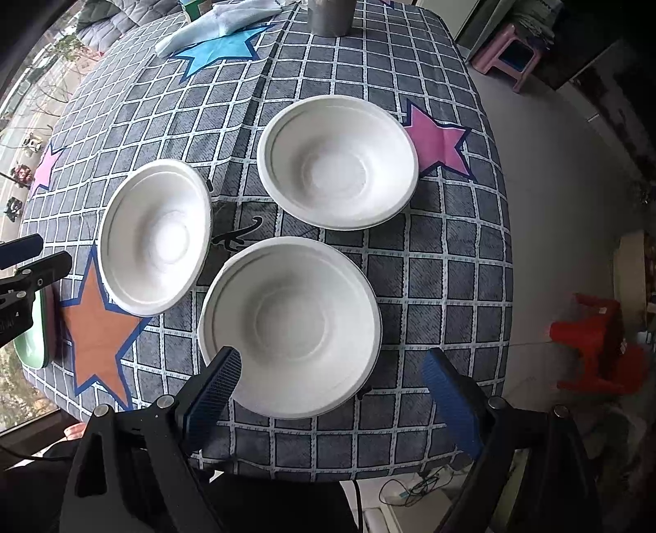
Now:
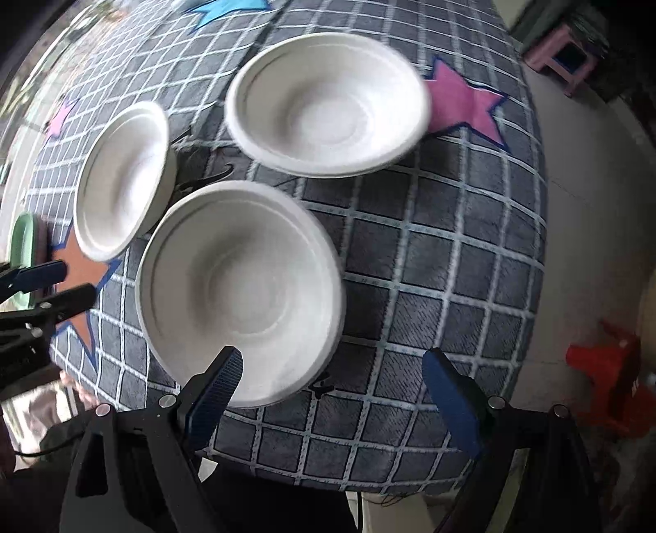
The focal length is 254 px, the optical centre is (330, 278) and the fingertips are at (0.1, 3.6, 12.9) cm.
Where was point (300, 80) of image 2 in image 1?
[308, 139]
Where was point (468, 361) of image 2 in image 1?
[467, 347]
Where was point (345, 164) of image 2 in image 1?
[364, 218]
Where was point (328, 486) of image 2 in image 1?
[378, 473]
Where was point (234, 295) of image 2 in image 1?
[280, 328]
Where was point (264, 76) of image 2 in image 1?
[281, 136]
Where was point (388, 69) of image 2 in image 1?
[381, 127]
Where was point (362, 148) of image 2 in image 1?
[368, 199]
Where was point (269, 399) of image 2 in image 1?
[321, 409]
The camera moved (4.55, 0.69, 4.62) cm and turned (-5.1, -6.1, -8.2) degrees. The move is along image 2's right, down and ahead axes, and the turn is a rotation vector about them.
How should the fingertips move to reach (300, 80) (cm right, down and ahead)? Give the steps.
Same point in image 1: (308, 139)
Lens distortion: too large to triangulate
Depth ~ 15.4 cm
Right of the camera ~ -2.4 cm
Down from the camera ~ -15.6 cm
From the fingertips = (right, down, depth) - fingertips = (-2.4, -15.6, 15.4) - (0.1, 3.6, 12.9) = (-2.5, -19.2, 2.5) cm
Would the fingertips close on that exact spot? no
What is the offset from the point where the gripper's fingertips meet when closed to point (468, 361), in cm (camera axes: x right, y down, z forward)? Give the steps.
Same point in image 1: (467, 347)
Lens distortion: too large to triangulate
Depth ~ 17.0 cm
Right of the camera ~ 10.7 cm
Down from the camera ~ 6.5 cm
From the fingertips = (right, down, depth) - fingertips = (10.7, 6.5, 17.0) - (0.1, 3.6, 12.9) = (10.6, 2.9, 4.1) cm
Would the fingertips close on that exact spot? no
